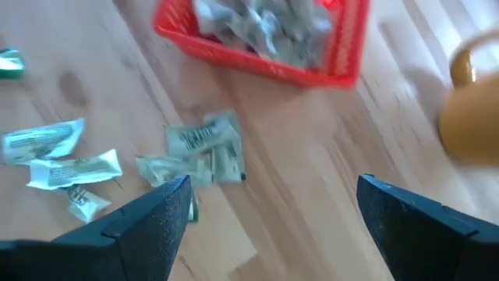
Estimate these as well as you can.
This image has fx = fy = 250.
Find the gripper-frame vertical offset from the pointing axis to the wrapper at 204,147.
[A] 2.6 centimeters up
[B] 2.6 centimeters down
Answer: B
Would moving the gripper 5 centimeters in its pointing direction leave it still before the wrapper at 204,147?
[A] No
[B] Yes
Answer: B
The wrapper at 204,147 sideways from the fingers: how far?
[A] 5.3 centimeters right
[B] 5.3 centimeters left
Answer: B
